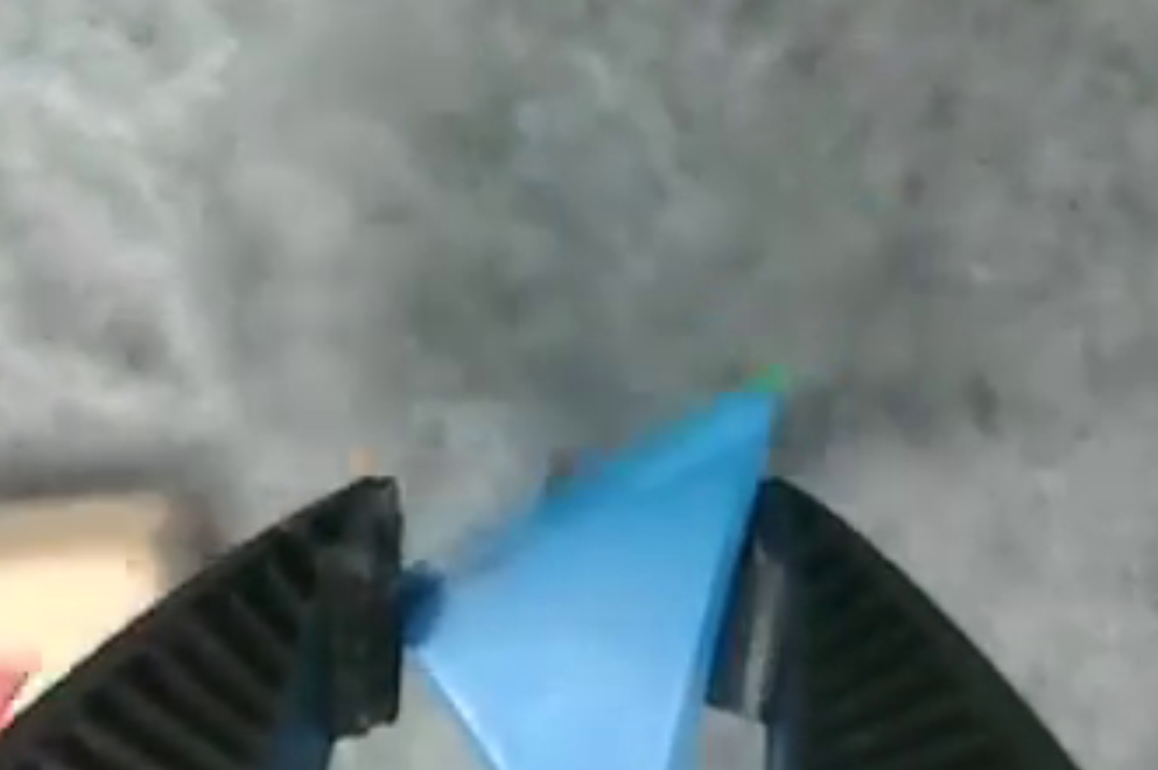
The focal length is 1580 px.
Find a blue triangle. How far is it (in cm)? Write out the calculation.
Location: (568, 631)
Opposite edges: (422, 602), (708, 671)
Apparent size = sqrt((708 - 422)^2 + (671 - 602)^2) = 294 px
Physical size ≈ 2.2 cm
Depth = focal length * physical size / apparent size = 1580 * 2.2 / 294 = 11.8 cm
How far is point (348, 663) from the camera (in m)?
0.112
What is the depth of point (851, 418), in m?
0.125
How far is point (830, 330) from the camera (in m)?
0.122
